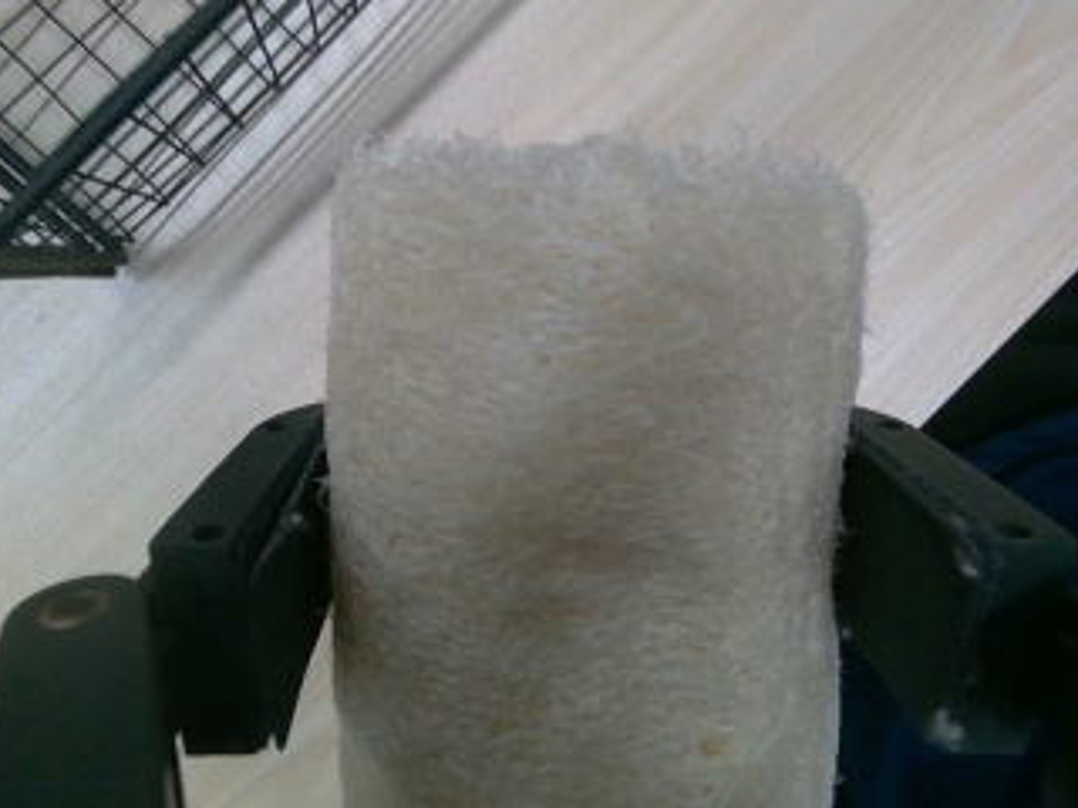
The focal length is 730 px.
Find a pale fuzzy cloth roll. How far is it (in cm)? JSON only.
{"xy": [597, 291], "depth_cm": 6.7}
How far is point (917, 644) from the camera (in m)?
0.074
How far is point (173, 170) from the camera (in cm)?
18.7
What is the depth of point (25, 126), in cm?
17.7
